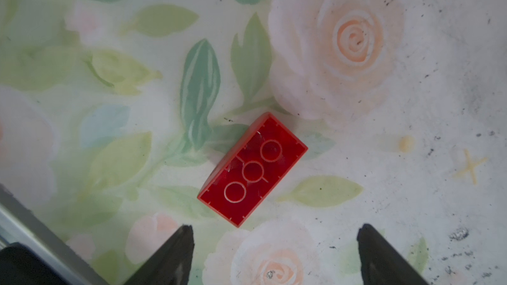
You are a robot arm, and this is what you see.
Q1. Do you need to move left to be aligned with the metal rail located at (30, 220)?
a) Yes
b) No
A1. a

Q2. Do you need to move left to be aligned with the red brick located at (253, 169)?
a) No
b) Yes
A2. b

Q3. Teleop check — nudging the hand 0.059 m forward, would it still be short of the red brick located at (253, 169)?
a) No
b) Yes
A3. a

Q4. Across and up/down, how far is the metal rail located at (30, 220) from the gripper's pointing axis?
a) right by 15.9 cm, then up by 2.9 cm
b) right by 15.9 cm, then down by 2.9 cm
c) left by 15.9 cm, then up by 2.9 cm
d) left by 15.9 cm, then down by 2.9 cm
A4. d

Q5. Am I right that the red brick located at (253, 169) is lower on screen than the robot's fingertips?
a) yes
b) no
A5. b

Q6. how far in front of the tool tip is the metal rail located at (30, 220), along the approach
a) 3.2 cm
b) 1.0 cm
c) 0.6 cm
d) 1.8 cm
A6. a

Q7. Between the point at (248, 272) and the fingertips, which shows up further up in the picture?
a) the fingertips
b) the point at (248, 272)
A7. a

